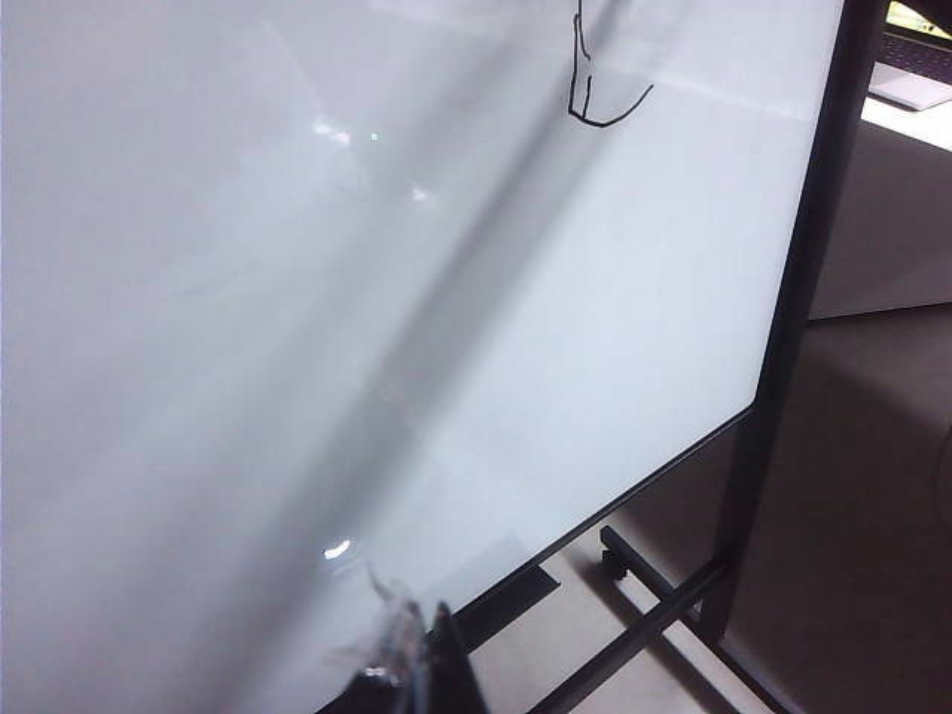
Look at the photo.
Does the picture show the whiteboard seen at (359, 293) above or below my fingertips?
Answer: Above.
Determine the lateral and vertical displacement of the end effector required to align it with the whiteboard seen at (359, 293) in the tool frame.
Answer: 6.4 cm to the left, then 6.7 cm down.
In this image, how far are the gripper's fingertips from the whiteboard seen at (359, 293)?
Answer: 28.7 cm.
